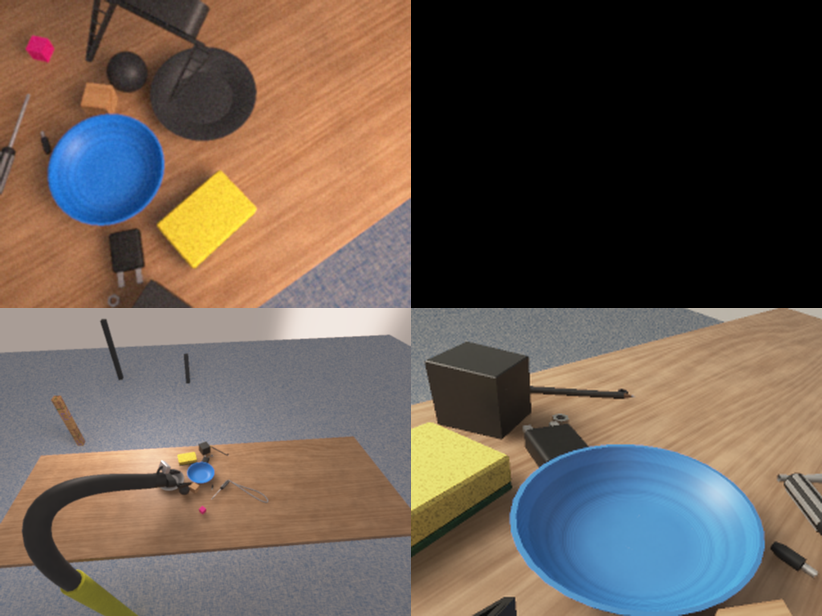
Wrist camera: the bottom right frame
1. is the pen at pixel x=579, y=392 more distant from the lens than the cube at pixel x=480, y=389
Yes.
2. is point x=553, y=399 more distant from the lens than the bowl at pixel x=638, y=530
Yes.
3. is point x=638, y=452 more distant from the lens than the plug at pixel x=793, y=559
Yes.
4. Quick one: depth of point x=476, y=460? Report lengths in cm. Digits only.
25.9
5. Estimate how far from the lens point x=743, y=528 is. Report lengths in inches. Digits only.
9.3
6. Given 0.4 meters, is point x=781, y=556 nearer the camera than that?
Yes.
